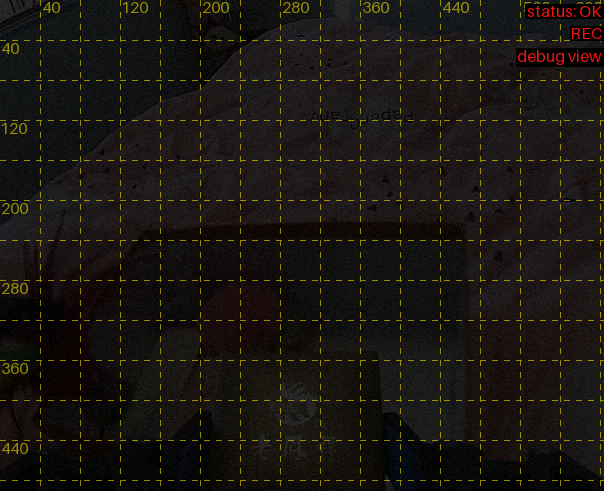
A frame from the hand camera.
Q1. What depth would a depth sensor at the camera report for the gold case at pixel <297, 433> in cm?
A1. approx. 12.4 cm

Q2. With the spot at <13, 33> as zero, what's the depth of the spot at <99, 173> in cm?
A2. approx. -55.4 cm

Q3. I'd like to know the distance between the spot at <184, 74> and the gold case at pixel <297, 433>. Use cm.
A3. approx. 235.5 cm

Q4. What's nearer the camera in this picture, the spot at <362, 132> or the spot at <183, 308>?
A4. the spot at <183, 308>

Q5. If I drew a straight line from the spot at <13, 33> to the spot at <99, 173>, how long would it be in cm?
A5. approx. 114.0 cm

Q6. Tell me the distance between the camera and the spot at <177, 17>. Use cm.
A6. approx. 204.8 cm

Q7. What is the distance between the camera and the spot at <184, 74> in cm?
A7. approx. 218.4 cm

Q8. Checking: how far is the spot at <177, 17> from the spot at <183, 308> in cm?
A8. approx. 211.7 cm

